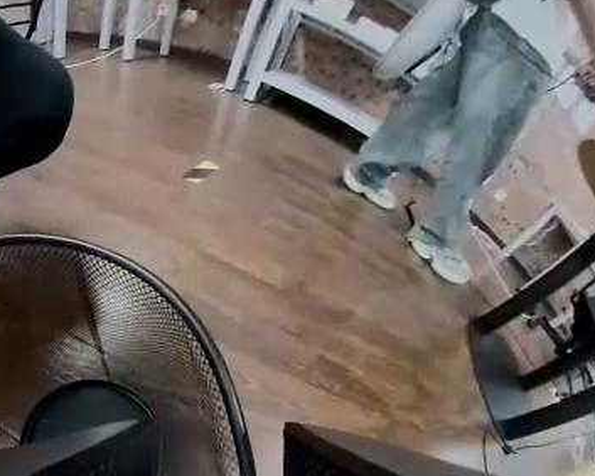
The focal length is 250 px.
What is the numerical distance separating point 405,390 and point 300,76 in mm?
2084

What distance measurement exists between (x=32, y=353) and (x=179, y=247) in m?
0.32

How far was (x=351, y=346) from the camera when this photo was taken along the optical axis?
0.50m

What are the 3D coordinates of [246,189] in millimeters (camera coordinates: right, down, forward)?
(-137, -138, 723)

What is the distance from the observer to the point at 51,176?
43.1 cm

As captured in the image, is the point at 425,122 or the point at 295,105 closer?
the point at 425,122

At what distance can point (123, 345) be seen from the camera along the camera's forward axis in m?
0.28

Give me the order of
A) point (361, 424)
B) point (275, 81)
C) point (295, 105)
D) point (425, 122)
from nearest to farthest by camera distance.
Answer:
point (361, 424) < point (425, 122) < point (275, 81) < point (295, 105)

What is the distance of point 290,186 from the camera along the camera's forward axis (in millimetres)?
863

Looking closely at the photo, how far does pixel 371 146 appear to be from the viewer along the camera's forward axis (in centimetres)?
104.5

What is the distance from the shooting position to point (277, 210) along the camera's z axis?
720 mm

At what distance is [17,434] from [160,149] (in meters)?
0.76

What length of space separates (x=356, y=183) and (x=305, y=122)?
713 millimetres

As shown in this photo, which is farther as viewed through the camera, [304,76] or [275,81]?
[304,76]

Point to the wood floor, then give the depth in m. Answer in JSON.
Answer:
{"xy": [258, 237], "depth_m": 0.599}

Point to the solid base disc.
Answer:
(81, 402)

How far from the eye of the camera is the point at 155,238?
44.9 cm

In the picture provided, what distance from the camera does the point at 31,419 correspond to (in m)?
0.14

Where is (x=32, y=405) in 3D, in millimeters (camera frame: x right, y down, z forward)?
(-316, 190, 153)
